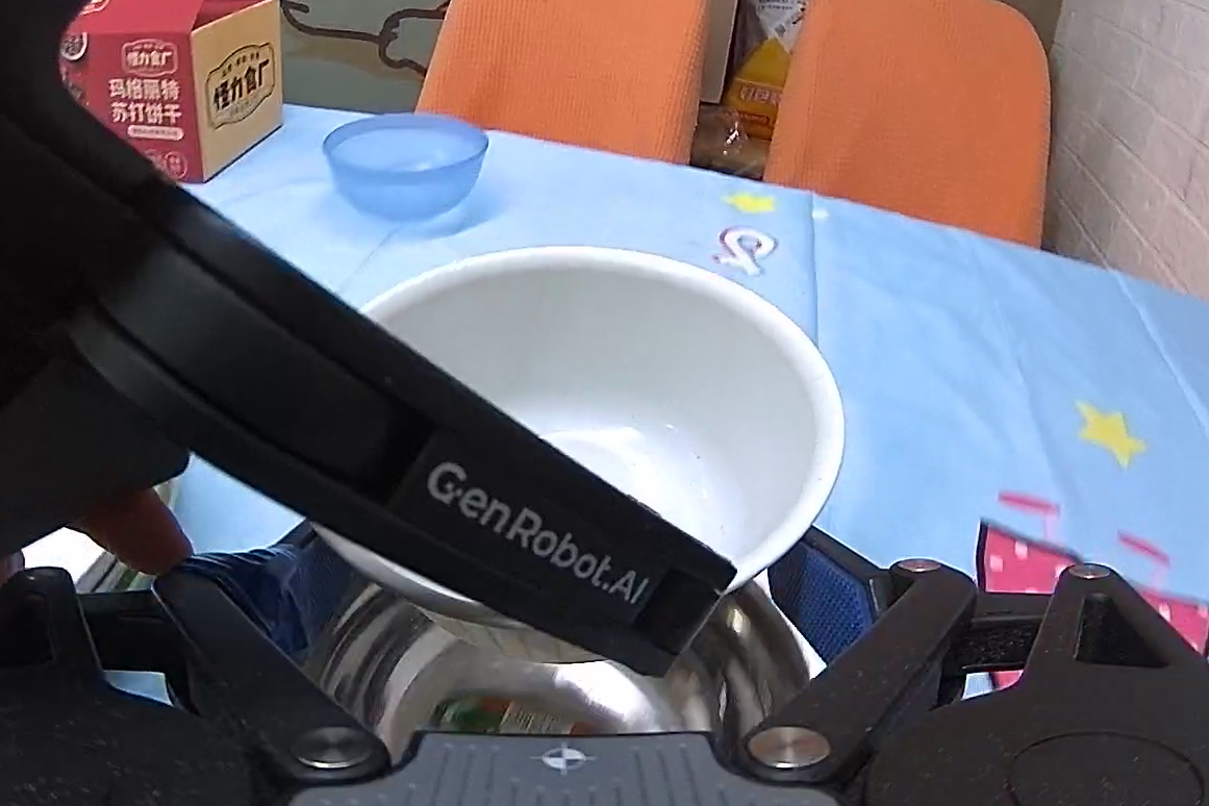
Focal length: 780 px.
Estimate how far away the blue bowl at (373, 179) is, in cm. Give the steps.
Real span ≈ 8.9 cm
Opposite edges: (330, 167), (480, 167)
Span in pixels = 480 - 330 = 150 px
Distance = focal length * real span / span in pixels = 780 * 8.9 / 150 = 46.3 cm
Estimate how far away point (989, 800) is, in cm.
4.5
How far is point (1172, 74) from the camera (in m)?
0.74
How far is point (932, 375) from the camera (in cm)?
38.8
